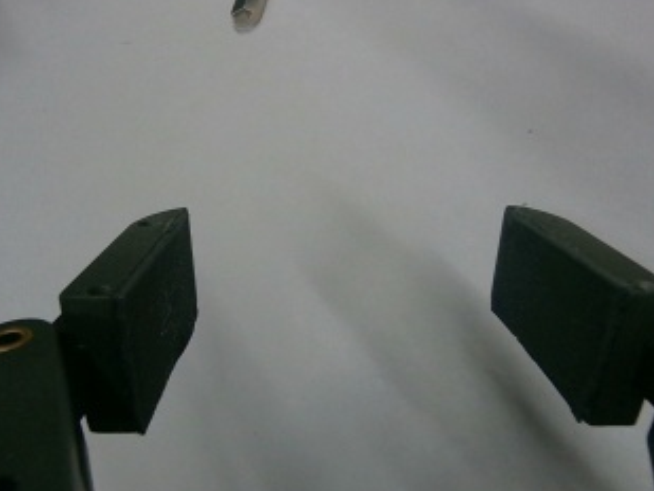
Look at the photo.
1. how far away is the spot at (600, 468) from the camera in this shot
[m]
0.104 m
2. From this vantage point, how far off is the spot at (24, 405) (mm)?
55 mm
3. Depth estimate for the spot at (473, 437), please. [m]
0.114 m
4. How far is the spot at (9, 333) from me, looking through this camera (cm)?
6.8 cm
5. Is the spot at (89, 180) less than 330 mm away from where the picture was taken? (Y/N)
Y
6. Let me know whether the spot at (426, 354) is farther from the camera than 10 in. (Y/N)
N
